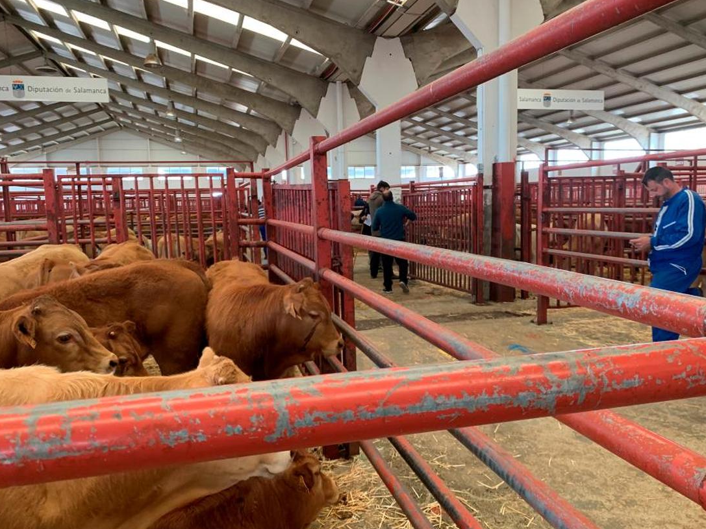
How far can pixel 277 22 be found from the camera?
440 inches

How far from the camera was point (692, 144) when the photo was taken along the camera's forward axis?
24.3 meters

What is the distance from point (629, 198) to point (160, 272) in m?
9.18

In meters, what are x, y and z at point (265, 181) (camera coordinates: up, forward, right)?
(0.90, 5.72, -0.95)

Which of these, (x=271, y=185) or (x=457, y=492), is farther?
(x=271, y=185)

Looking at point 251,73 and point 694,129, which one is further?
point 694,129

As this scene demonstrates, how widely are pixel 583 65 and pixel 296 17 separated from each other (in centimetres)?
1001

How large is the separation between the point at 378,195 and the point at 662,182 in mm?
5964

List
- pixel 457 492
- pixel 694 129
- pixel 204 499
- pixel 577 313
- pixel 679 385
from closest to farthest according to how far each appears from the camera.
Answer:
pixel 679 385 → pixel 204 499 → pixel 457 492 → pixel 577 313 → pixel 694 129

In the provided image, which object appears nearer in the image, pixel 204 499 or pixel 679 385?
pixel 679 385

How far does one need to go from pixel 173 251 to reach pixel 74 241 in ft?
4.51

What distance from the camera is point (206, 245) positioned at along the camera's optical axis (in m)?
9.11

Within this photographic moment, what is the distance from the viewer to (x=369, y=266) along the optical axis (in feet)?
38.6

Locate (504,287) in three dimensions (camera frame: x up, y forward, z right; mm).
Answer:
(-359, 8034, 2329)

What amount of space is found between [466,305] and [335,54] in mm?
6753

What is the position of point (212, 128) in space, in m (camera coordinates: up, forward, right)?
(7.33, 28.73, -7.61)

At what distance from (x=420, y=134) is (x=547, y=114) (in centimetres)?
900

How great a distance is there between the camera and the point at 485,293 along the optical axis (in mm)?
8163

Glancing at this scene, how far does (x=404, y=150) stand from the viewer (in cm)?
3633

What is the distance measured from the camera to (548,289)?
3.56ft

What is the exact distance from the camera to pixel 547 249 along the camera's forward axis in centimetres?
686

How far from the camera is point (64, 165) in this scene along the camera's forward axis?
33707mm

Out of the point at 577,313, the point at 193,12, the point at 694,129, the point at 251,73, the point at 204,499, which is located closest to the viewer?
the point at 204,499
